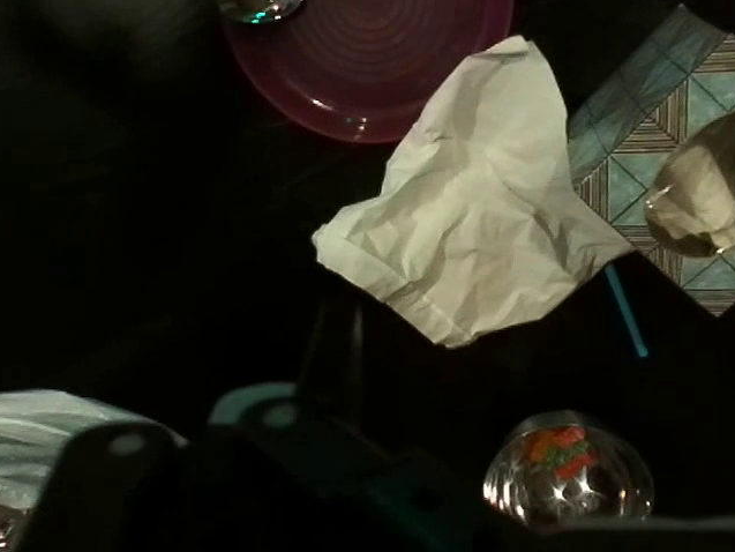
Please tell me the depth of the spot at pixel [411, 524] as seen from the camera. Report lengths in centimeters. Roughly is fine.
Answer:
9
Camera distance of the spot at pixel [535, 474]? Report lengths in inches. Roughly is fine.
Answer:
25
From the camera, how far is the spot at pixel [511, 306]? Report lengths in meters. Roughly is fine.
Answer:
0.60
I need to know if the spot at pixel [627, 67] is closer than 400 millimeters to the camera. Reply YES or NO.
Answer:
NO.
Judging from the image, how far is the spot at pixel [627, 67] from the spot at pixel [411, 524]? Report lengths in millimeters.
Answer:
471
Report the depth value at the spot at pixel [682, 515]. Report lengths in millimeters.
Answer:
671
